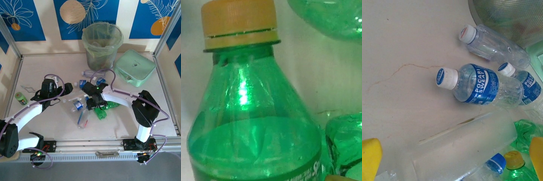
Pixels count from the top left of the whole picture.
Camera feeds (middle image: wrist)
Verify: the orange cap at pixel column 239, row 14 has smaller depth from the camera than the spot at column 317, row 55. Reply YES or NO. YES
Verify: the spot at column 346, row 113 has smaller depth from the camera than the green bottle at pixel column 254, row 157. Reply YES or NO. NO
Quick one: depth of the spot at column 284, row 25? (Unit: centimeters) I'd say 12.4 cm.
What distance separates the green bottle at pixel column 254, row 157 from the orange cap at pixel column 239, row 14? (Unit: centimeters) 5.0 cm or so.
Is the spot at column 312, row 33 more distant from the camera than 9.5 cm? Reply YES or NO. YES
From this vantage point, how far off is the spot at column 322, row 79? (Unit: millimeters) Close to 134 mm.
